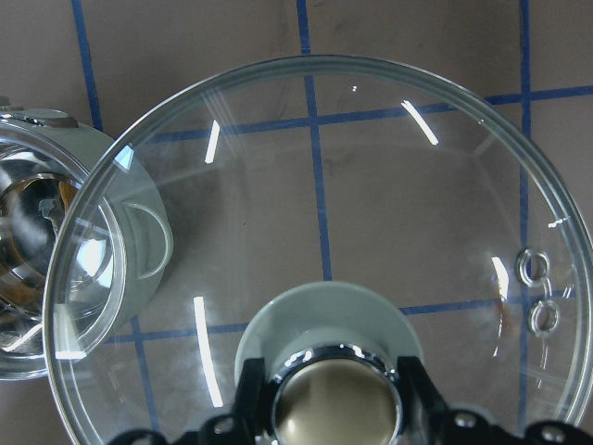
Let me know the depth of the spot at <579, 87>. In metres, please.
Somewhere near 0.47 metres.
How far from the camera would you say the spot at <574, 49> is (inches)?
18 inches or so.
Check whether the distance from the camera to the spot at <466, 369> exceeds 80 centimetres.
no
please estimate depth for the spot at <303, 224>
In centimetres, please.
Depth: 50 centimetres.
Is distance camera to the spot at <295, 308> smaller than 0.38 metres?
yes
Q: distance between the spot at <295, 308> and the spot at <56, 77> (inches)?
Best guess: 18 inches.
